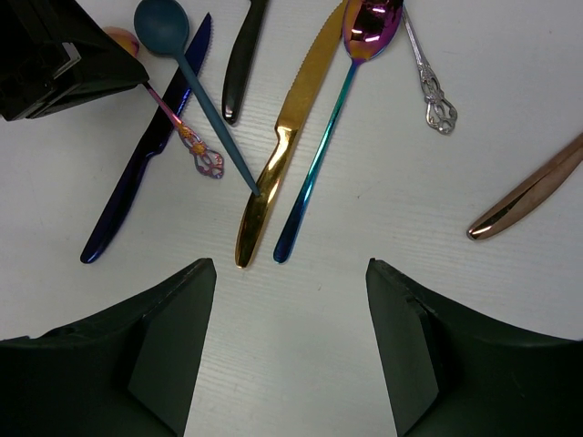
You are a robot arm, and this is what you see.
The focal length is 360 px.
If this photo were mirrored top-to-bottom, would the teal spoon seen at 160,20 appear on the left or right of the rainbow-tinted spoon seen at 371,20?
=> Left.
Facing the camera, which way do I nudge the teal spoon seen at 160,20 so it gets nearer the rainbow-tinted spoon seen at 371,20, my right or left?
=> Left.
With y measured upward from the image's bottom edge, which of the silver spoon seen at 442,114 or the rainbow-tinted spoon seen at 371,20 comes first when sorting by y ascending?
=> The silver spoon.
Scanning this image right to left, as in Arabic, would you reach the silver spoon seen at 442,114 before or after the centre?
=> Before.
If a vertical line through the gripper splits the frame and I delete the piece holding the silver spoon seen at 442,114, is it the right or left piece that gets deleted?
=> Right.
With x increasing rightward in the image, would sorting the list [the black knife seen at 240,64, the dark blue knife seen at 152,143] by descending x leave it unchanged?
=> Yes.
